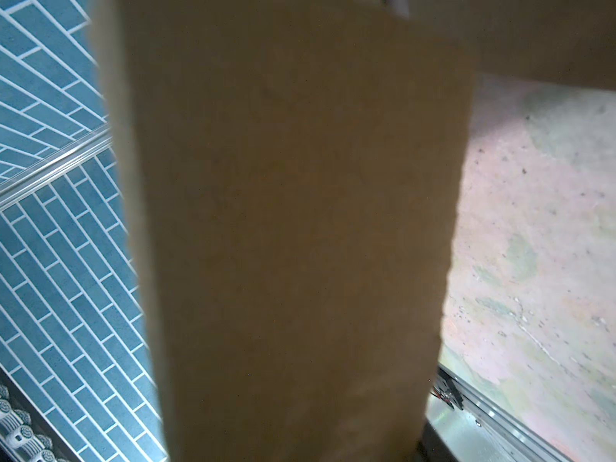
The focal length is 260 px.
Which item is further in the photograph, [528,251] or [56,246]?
[56,246]

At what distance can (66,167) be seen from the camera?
2.235ft

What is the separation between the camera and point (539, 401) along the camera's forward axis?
0.720ft

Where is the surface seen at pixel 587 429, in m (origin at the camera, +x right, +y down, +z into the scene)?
(0.210, 0.140, 0.182)

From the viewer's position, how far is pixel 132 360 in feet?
2.297

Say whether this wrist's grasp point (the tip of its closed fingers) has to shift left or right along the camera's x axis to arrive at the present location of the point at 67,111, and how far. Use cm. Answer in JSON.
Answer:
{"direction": "left", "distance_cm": 50.9}

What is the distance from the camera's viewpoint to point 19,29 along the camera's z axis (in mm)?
408

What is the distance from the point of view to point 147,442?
2.317 feet

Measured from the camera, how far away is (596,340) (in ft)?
0.452

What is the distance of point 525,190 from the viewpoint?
130 mm

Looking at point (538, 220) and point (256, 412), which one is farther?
point (538, 220)

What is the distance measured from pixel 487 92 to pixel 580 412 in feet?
0.743

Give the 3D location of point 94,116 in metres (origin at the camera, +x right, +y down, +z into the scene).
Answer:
(-0.498, -0.248, 0.635)

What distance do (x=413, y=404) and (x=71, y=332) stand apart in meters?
0.906

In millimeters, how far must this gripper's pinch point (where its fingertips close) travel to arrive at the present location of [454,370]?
371

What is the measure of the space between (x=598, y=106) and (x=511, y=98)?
2.9cm

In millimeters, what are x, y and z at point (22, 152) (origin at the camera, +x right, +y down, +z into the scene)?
(-626, -160, 600)

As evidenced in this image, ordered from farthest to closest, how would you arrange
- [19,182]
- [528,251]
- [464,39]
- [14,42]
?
1. [19,182]
2. [14,42]
3. [528,251]
4. [464,39]

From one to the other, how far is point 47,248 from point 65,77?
0.408 m

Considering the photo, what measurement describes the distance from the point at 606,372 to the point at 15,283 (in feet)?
3.424

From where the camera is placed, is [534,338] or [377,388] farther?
[534,338]

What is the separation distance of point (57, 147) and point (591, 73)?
902 millimetres

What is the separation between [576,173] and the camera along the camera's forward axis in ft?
0.349

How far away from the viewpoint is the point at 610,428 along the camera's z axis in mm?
162

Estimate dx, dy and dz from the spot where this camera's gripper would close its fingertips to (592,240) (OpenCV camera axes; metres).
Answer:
(0.127, -0.051, 0.022)

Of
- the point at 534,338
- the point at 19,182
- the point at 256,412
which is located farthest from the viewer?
the point at 19,182

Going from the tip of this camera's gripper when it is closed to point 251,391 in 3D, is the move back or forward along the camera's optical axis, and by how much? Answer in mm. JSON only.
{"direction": "back", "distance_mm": 35}
